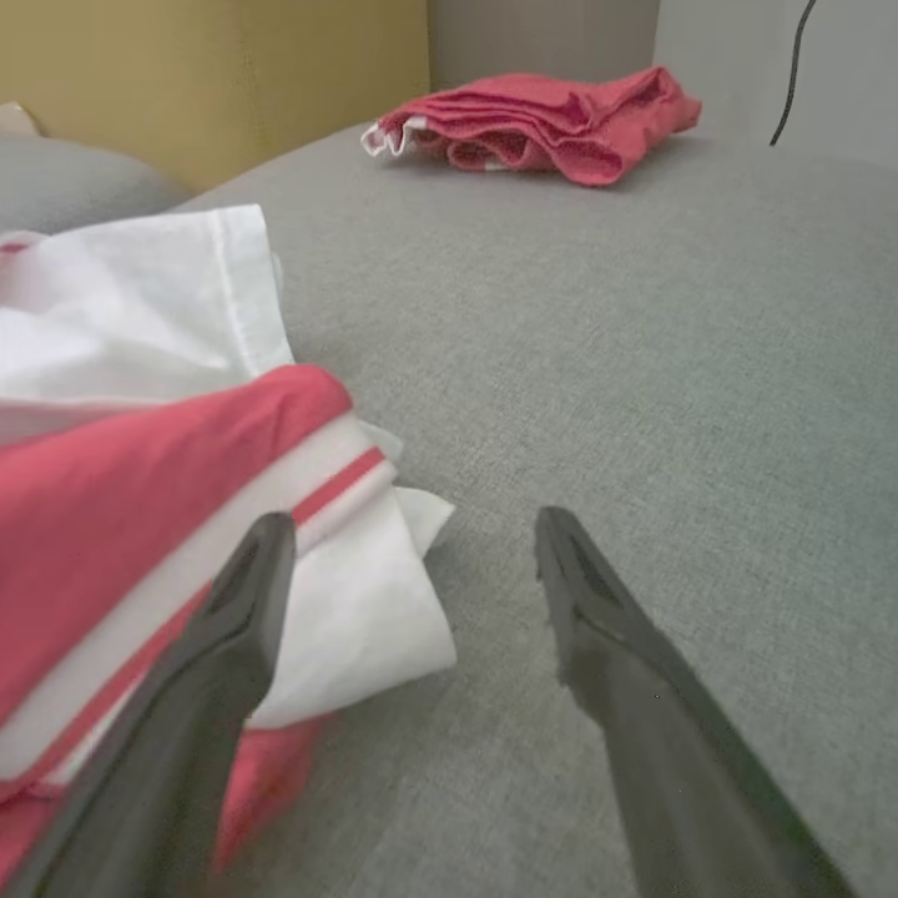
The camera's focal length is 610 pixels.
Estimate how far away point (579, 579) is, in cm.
8.8
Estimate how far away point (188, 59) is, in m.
0.557
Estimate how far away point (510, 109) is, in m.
0.335
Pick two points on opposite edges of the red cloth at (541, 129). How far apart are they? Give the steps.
Actual size ≈ 21.7 cm
Edge pixels: (364, 139), (697, 122)
Apparent size = √((697 − 364)² + (139 − 122)²) = 333 px
